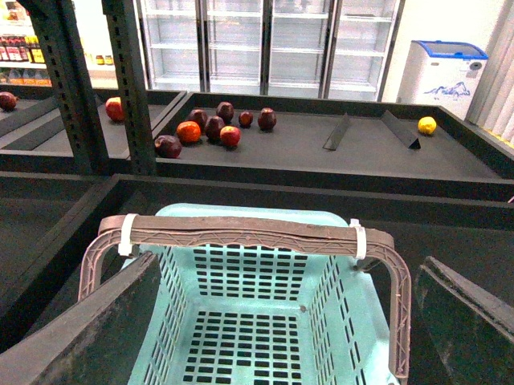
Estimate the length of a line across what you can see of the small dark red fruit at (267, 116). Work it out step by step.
Real span ≈ 9.0 cm
Edges: (267, 107), (267, 130)
Apparent span = 130 - 107 = 23 px
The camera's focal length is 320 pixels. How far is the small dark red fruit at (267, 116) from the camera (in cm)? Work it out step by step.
Depth = focal length · real span / apparent span = 320 · 9.0 / 23 = 125.2 cm
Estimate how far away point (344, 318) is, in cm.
39.9
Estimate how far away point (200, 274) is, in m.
0.551
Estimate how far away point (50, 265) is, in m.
0.543
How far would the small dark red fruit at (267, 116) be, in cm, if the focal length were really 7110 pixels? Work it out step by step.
Depth = focal length · real span / apparent span = 7110 · 9.0 / 23 = 2782.2 cm
